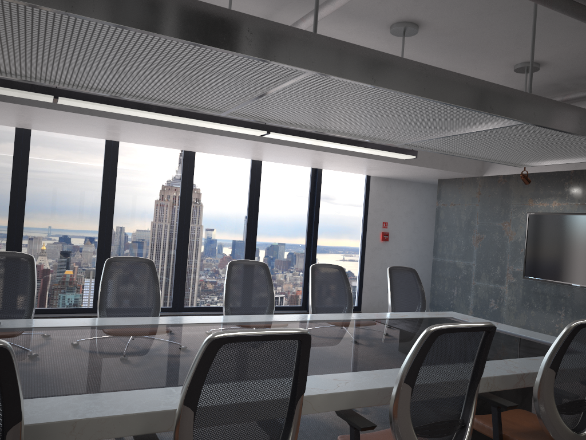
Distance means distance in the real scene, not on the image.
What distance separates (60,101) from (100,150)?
3.00 metres

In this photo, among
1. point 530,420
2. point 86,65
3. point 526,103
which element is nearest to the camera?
point 86,65

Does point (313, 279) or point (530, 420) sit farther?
point (313, 279)

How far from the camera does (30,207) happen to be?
6932 mm

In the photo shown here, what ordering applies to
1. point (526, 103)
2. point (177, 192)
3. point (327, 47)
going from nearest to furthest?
point (327, 47) → point (526, 103) → point (177, 192)

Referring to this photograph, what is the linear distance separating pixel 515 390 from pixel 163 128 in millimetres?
4451

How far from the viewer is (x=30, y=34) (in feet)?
7.74

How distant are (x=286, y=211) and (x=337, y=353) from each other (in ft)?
18.7

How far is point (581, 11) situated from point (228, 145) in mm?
4784

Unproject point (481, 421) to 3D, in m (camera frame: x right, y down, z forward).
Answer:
(1.09, 1.17, 2.94)

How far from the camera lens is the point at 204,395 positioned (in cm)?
178

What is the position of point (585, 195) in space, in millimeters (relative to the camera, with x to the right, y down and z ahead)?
(3836, -326, 6650)

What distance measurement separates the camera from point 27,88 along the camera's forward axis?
13.9 feet

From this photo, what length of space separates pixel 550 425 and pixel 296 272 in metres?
6.39

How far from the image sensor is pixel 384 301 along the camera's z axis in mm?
9655

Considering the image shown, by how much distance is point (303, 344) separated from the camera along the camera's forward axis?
1.80 meters

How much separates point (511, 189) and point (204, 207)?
4.74 metres

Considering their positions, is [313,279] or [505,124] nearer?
[505,124]

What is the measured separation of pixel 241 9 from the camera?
173 inches

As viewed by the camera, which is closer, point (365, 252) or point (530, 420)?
point (530, 420)

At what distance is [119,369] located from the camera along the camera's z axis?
98.7 inches

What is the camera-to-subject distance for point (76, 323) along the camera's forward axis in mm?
3424

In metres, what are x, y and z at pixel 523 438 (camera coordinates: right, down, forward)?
(1.24, 1.17, 2.73)
